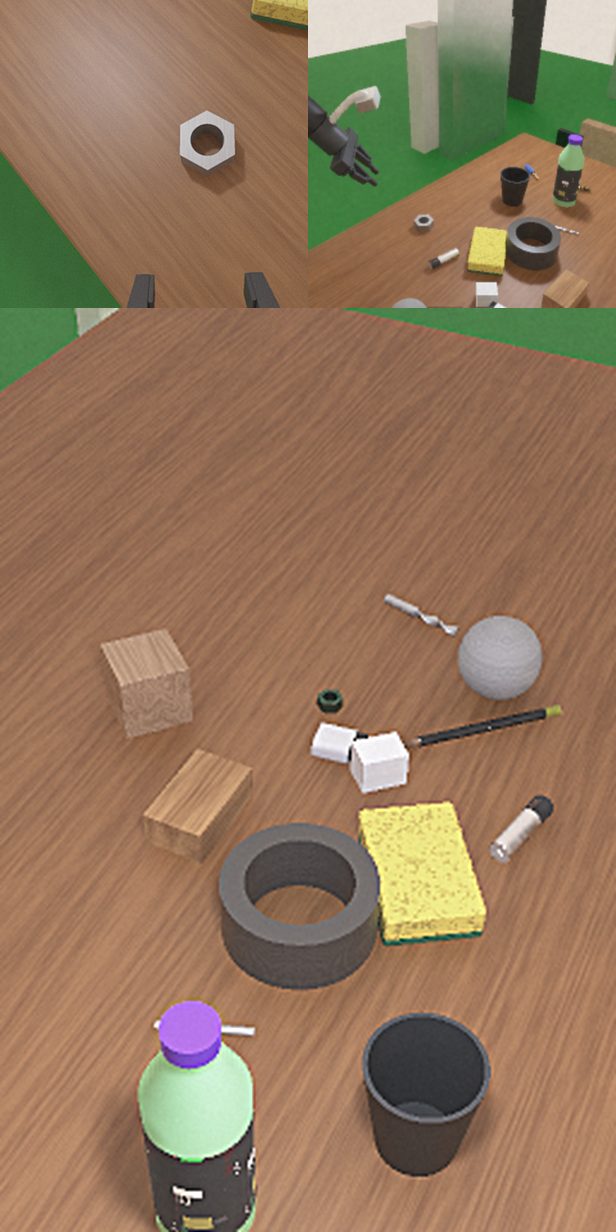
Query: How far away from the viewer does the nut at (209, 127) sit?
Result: Around 29.9 cm.
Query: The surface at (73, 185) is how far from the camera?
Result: Around 31.1 cm.
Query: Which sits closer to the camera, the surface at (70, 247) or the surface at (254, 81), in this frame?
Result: The surface at (254, 81).
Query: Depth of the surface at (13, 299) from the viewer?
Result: Around 114.1 cm.
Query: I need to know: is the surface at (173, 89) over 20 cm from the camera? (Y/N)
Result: Y.
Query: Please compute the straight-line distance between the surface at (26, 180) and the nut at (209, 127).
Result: Around 14.4 cm.
